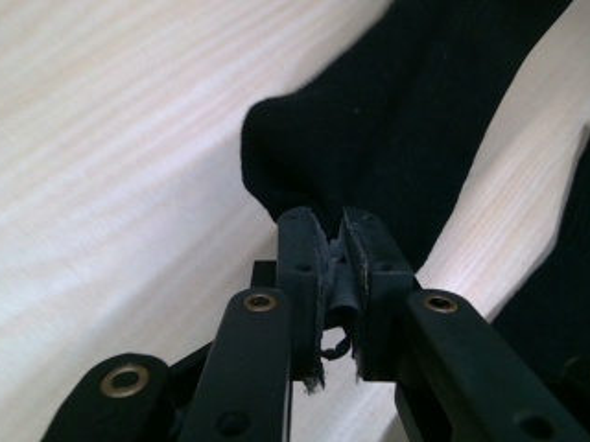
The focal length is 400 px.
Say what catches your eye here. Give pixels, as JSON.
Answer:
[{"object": "fabric", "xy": [397, 118]}]

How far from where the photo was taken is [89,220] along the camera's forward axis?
0.156 metres

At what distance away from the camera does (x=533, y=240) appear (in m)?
0.196

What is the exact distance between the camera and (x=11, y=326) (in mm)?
138

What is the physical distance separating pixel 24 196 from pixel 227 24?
12.6 centimetres

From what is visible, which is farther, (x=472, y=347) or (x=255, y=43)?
(x=255, y=43)

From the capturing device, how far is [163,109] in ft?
0.591

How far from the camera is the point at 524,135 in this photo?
0.219 m

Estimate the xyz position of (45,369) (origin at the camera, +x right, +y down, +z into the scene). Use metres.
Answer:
(-0.086, 0.051, 0.135)

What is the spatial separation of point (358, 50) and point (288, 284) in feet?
0.560

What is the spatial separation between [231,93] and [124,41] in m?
0.056

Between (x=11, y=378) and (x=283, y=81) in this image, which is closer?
(x=11, y=378)

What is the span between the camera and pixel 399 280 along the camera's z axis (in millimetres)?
80

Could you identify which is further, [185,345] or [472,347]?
[185,345]

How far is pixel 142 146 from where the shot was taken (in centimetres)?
17.2

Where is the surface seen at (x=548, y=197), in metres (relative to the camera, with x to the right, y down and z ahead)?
(0.131, -0.012, 0.207)

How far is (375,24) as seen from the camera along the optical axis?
0.223 metres

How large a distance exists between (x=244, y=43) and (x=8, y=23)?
107 millimetres
